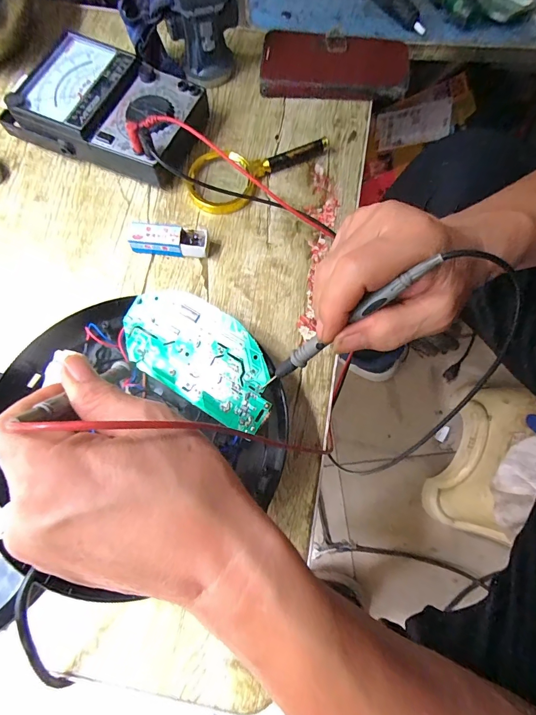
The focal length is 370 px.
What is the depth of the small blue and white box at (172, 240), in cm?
35.9
